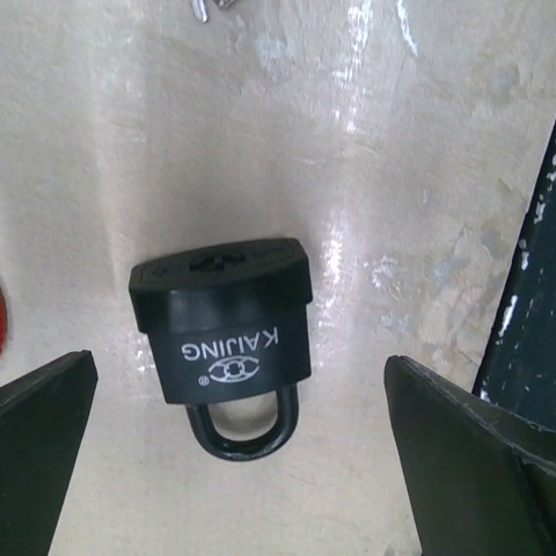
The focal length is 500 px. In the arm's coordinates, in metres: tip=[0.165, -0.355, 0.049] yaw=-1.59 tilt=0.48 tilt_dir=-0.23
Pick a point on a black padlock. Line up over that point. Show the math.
Black padlock: at (221, 295)
Spot straight below the gripper: (235, 344)
Gap right in the image ≈ -0.003 m
Gap up in the image ≈ 0.018 m
Image right, in the arm's axes = (cos(yaw), sin(yaw)) = (cos(-1.59), sin(-1.59)) = (-0.019, -1.000)
Image up, in the arm's axes = (-sin(yaw), cos(yaw)) = (1.000, -0.019)
Move = gap right × image right + gap up × image up = -0.003 × (-0.019, -1.000) + 0.018 × (1.000, -0.019) = (0.018, 0.003) m
Goal = tip + move = (0.165, -0.355) + (0.018, 0.003) = (0.183, -0.352) m
Length of the move = √(0.018² + 0.003²) = 0.018 m
Lined up before moving (within 0.02 m)? 0.018 < 0.02, so yes
